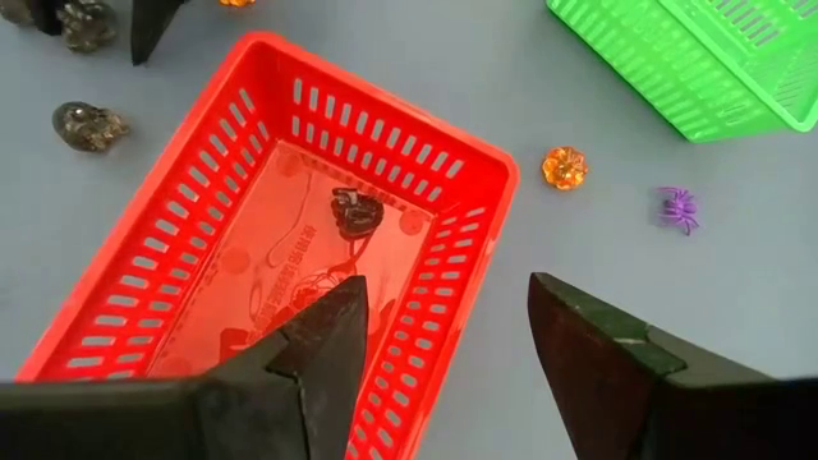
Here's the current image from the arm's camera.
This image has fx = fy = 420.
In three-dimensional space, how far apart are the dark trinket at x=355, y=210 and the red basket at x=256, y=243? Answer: Around 4.7 cm.
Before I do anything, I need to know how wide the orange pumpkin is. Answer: Looks like 2.4 cm.
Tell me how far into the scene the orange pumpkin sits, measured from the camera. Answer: Approximately 22.2 cm.
